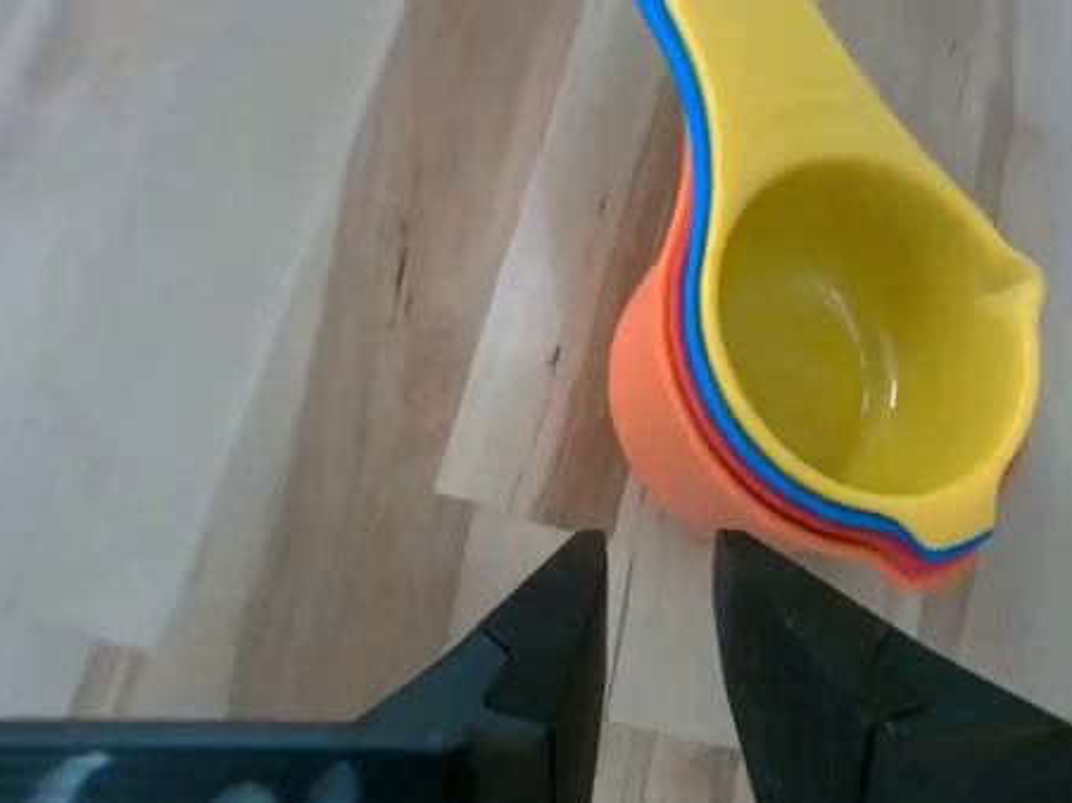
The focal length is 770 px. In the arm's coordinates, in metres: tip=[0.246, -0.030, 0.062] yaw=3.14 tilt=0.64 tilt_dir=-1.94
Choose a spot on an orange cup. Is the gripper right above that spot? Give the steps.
Orange cup: at (697, 488)
Where the gripper would land: (560, 592)
Offset right in the image ≈ 0.019 m
Offset up in the image ≈ 0.019 m
Image right, in the arm's axes = (cos(yaw), sin(yaw)) = (cos(3.14), sin(3.14)) = (-1.000, 0.002)
Image up, in the arm's axes = (-sin(yaw), cos(yaw)) = (-0.002, -1.000)
Move = offset right × image right + offset up × image up = 0.019 × (-1.000, 0.002) + 0.019 × (-0.002, -1.000) = (-0.019, -0.019) m
Target = tip + move = (0.246, -0.030) + (-0.019, -0.019) = (0.227, -0.049) m
Length of the move = √((-0.019)² + (-0.019)²) = 0.027 m
Lined up (within 0.02 m)? 0.027 ≥ 0.02, so no
